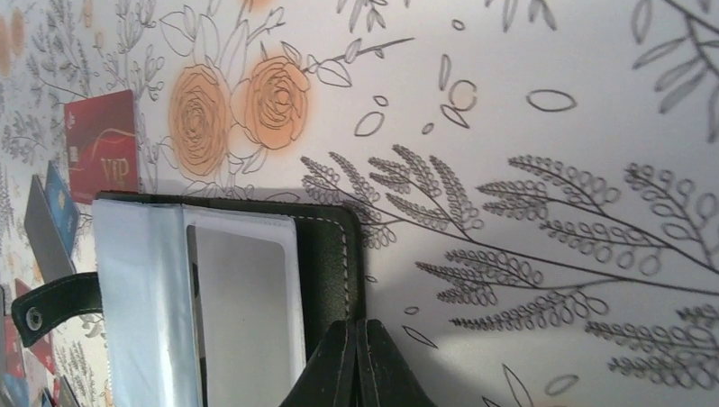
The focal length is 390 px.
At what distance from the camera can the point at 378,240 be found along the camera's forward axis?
0.09m

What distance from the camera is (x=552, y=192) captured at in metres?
0.07

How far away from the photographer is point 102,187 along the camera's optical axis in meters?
0.19

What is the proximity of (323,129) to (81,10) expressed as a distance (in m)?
0.17

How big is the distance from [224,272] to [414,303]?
6.1 cm

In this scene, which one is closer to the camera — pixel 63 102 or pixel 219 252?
pixel 219 252

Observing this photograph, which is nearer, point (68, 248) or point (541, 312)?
point (541, 312)

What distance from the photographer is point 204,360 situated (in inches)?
5.18

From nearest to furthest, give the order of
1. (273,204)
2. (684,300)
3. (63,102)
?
1. (684,300)
2. (273,204)
3. (63,102)

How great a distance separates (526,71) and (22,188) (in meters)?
0.34

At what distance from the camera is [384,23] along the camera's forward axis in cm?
8.7

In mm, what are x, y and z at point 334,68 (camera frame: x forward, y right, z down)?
(97, -6, -34)

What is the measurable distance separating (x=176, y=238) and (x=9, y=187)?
26.7 centimetres

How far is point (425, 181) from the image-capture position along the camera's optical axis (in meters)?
0.09

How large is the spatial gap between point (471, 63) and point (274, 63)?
5.8 cm

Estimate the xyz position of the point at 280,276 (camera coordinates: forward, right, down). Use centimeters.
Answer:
(10.1, -2.1, 1.9)

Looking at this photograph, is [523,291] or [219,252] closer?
[523,291]

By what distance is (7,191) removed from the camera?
0.30m

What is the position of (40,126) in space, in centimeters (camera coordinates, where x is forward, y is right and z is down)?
(24.0, -20.2, -4.9)

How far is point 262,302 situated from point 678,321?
0.297 feet

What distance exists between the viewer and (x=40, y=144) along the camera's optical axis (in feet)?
0.80

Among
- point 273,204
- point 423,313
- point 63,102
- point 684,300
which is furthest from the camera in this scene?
point 63,102

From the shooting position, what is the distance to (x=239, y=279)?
113mm
